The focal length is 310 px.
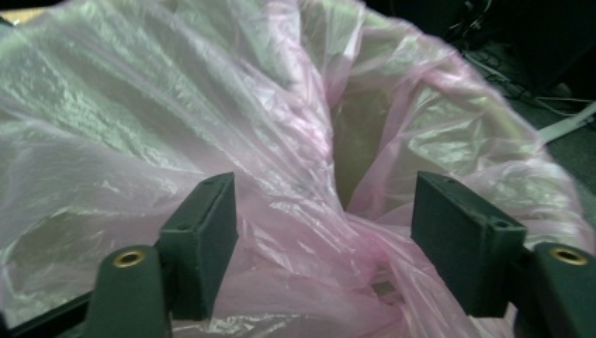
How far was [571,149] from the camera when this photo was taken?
1.392 meters

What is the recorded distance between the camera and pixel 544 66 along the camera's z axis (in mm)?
1352

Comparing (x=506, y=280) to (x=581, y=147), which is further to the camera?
(x=581, y=147)

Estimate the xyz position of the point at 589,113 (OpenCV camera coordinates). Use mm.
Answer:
(1326, -252, 1379)

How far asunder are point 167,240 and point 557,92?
204.8 cm

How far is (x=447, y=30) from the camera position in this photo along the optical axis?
4.649ft

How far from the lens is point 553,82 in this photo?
4.351 feet

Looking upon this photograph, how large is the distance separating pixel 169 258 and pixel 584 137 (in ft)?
6.482

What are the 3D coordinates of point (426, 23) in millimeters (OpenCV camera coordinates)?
(590, -665, 1387)

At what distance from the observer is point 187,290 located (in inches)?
2.65

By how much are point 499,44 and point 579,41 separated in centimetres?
60.6

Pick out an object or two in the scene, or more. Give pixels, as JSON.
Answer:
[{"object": "bag", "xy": [309, 175]}]

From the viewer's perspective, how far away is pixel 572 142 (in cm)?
142.0

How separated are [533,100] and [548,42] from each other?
0.298 m

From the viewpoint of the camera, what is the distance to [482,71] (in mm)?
1603

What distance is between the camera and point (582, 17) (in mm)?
1209
